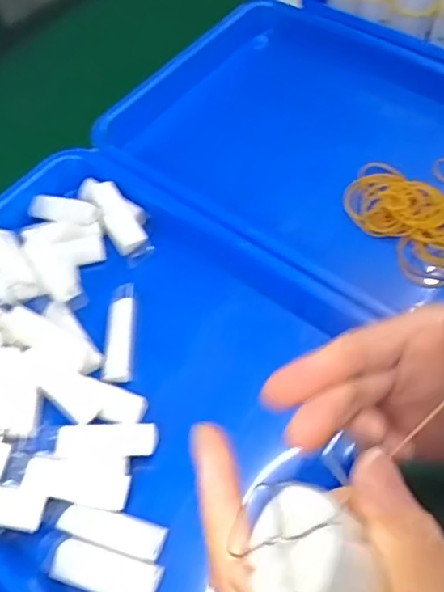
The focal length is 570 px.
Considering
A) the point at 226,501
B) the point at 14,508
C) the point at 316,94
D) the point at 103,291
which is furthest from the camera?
the point at 316,94

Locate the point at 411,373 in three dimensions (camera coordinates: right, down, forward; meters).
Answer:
(0.087, 0.035, 0.257)

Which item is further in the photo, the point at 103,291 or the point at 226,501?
the point at 103,291

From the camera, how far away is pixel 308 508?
0.168 metres

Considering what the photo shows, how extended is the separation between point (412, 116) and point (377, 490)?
0.413 metres

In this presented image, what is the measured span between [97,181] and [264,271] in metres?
0.153

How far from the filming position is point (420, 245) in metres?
0.409

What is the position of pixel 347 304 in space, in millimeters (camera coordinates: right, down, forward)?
(83, 6, 374)

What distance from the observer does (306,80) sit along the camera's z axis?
52.0 centimetres

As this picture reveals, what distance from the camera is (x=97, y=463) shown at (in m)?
0.337

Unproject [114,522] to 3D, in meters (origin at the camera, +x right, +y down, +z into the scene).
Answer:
(-0.059, 0.126, 0.325)

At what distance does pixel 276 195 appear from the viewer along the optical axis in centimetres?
45.0

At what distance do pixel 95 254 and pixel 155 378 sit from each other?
0.103 m

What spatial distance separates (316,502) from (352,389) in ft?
0.266

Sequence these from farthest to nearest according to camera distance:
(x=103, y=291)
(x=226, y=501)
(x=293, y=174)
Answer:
1. (x=293, y=174)
2. (x=103, y=291)
3. (x=226, y=501)

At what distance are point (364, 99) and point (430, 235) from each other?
6.86 inches

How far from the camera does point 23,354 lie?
1.229 feet

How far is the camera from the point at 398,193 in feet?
1.399

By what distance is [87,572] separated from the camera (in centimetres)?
31.1

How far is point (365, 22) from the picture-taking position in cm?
51.1

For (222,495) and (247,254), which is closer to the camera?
(222,495)

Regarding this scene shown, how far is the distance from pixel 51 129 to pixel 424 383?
1.778 meters

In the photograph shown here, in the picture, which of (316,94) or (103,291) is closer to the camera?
(103,291)
